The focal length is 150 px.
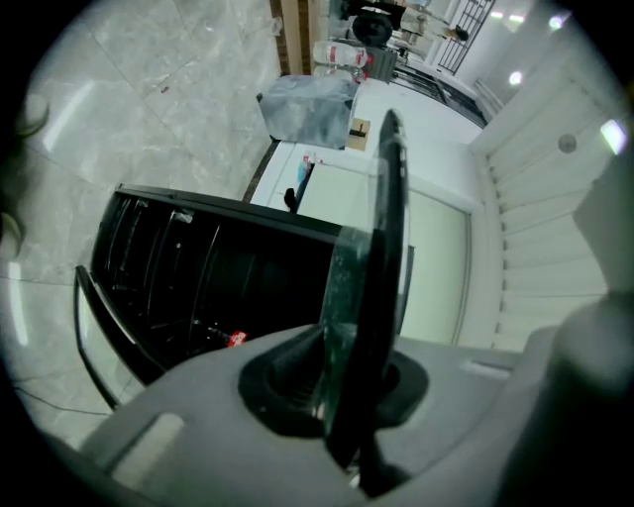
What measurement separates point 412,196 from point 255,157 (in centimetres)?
191.1

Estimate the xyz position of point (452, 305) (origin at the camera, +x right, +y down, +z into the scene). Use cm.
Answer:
(160.4, 65.7, 144.1)

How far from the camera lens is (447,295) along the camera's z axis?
146.2 centimetres

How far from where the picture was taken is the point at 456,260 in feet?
5.05

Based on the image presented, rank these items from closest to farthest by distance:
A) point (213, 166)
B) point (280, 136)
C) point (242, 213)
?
point (242, 213) < point (213, 166) < point (280, 136)

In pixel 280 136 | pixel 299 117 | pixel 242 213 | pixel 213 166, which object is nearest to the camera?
pixel 242 213

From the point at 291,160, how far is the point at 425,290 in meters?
2.09

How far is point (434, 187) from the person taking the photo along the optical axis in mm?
1529

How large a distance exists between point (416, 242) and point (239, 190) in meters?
2.00

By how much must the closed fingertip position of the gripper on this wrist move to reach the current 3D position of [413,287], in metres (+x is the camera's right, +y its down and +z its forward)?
(0.997, 0.336, 1.363)

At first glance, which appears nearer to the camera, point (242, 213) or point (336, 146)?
point (242, 213)

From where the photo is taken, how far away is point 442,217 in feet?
5.38

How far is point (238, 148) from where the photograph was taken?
107.0 centimetres

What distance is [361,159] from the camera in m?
1.53

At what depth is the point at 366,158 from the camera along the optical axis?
1.50m

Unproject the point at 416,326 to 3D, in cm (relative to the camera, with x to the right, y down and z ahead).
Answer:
(104.7, 82.2, 139.8)

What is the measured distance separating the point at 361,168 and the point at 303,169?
2.277 feet

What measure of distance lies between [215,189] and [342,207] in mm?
1247

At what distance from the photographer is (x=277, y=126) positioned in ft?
4.18

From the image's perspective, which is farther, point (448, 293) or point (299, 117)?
point (448, 293)

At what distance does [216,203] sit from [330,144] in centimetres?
162.1

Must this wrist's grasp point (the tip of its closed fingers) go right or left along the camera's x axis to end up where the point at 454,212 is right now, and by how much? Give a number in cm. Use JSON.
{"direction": "right", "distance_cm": 184.9}

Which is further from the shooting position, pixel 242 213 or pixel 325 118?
pixel 325 118

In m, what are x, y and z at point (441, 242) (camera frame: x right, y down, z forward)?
(1.488, -0.128, 1.577)

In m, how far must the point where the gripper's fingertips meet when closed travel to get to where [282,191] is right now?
1.53

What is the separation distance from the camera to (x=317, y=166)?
1.71m

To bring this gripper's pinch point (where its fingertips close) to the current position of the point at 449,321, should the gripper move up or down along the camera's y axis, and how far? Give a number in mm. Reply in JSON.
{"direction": "down", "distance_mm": 795}
